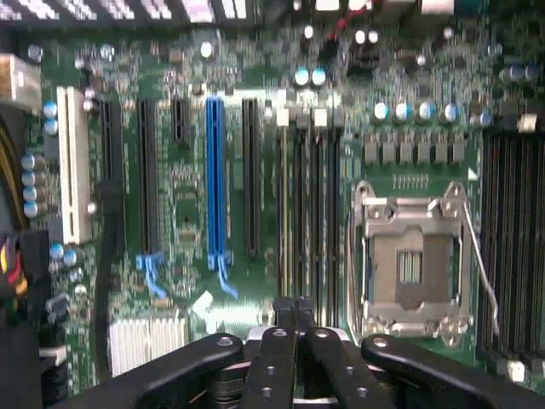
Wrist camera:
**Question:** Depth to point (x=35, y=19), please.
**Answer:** 18.2cm

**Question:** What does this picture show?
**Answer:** A black gripper reaches in from the bottom edge over a green computer motherboard with a metal-framed processor socket, long black slots and a blue slot.

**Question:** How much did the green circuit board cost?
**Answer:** The photo can't show what the board cost.

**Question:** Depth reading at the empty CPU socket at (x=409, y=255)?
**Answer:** 20.2cm

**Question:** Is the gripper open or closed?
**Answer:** It looks closed.

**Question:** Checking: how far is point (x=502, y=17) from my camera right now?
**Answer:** 19.7cm

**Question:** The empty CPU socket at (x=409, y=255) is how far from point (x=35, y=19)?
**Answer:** 25.1cm

